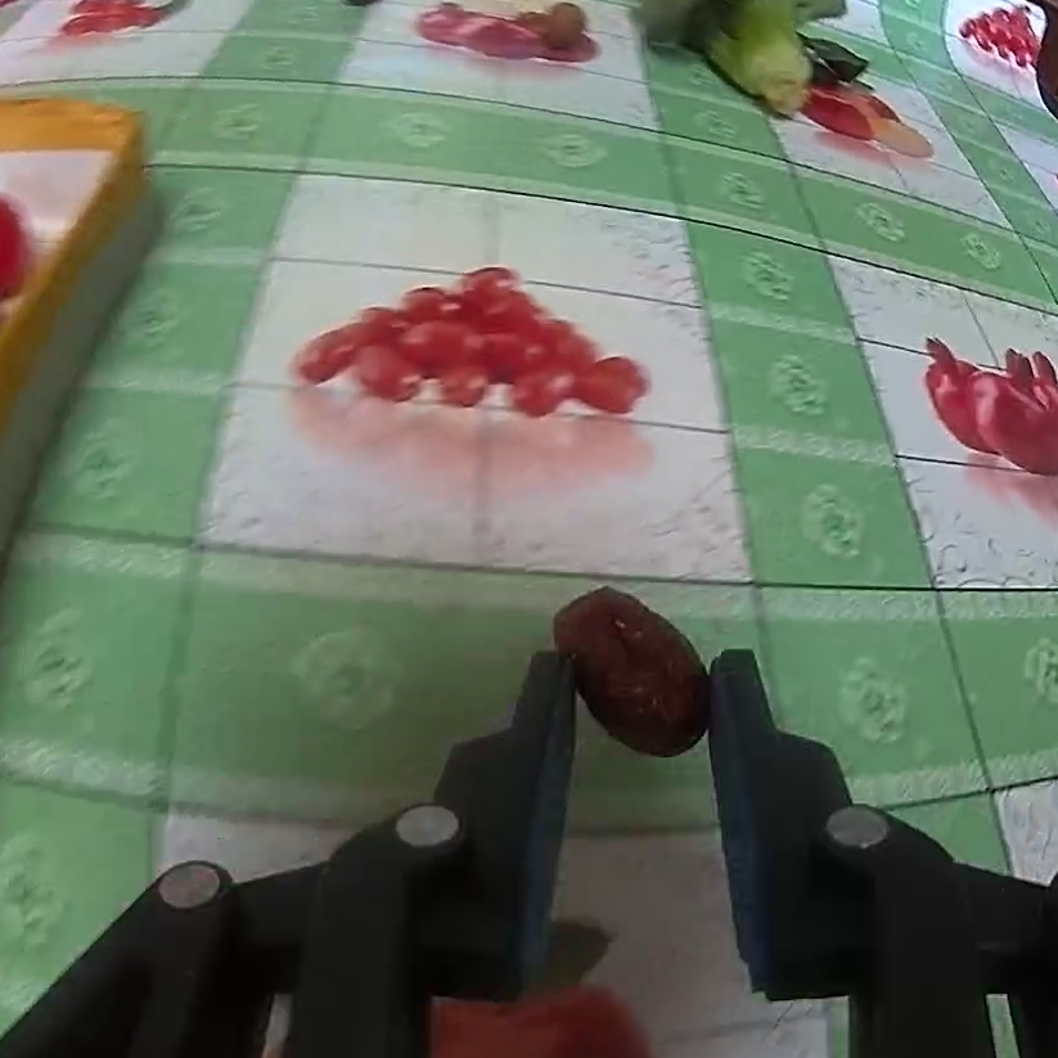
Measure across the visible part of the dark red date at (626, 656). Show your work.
True size ~ 3.0 cm
Opposite edges: (584, 593), (689, 750)
Apparent size = sqrt((689 - 584)**2 + (750 - 593)**2) = 189 px
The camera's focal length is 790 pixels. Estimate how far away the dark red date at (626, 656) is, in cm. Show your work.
Distance from the camera = focal length * true size / apparent size = 790 * 3.0 / 189 = 12.5 cm
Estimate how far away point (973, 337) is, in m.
0.289
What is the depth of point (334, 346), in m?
0.199
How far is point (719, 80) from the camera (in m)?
0.356
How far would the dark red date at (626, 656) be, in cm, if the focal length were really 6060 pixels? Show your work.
Distance from the camera = focal length * true size / apparent size = 6060 * 3.0 / 189 = 96.2 cm
